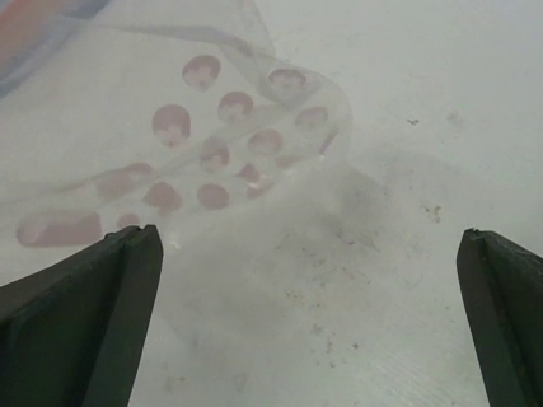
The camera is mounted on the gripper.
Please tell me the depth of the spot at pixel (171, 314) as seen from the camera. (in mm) It's about 488 mm away.
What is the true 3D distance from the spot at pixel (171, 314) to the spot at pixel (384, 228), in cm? It's about 19.7 cm.
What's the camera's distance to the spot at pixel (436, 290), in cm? 42.6 cm, roughly.
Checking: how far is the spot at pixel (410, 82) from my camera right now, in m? Roughly 0.525 m.
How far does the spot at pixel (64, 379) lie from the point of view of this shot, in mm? 100 mm, roughly.
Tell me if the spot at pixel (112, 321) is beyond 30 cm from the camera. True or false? False
